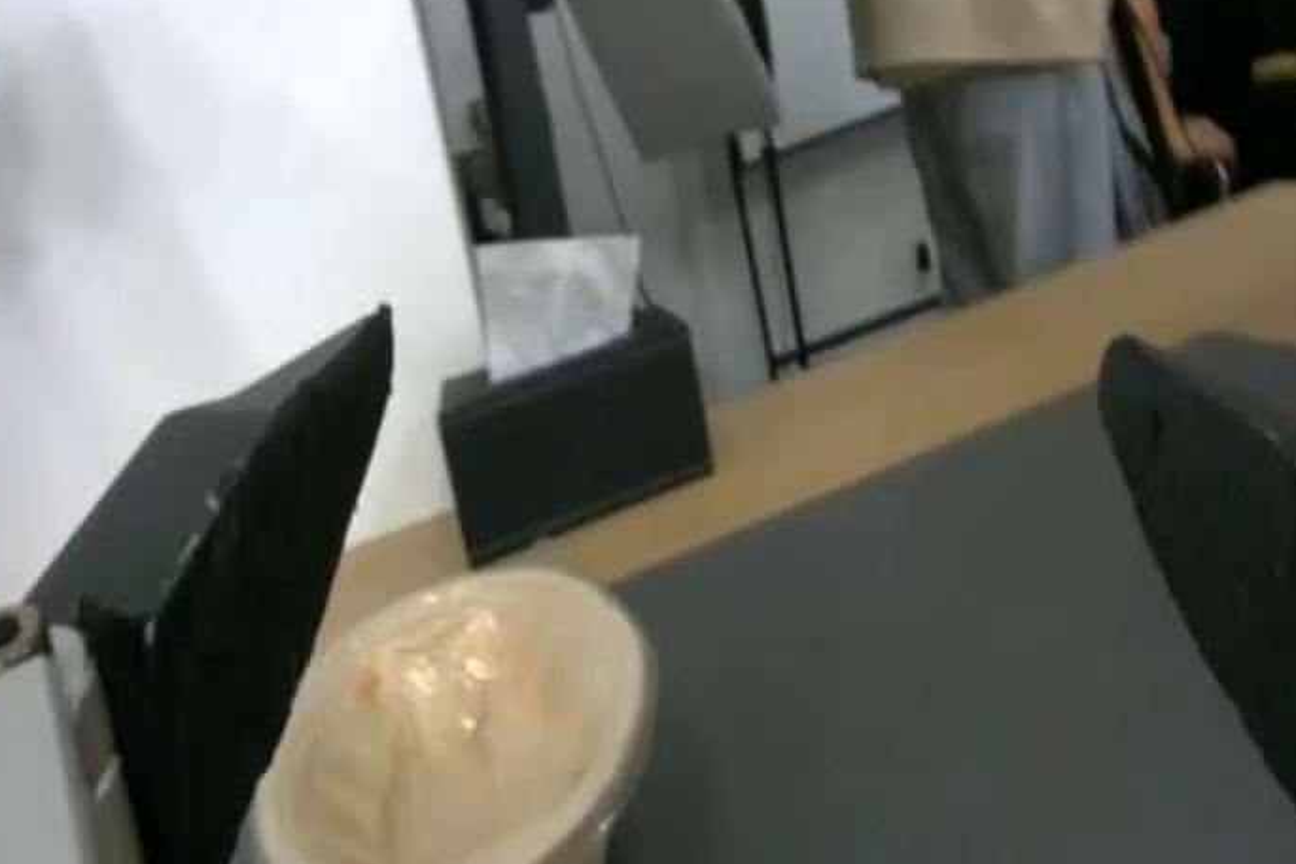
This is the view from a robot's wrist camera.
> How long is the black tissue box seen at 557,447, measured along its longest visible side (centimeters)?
about 19.4 cm
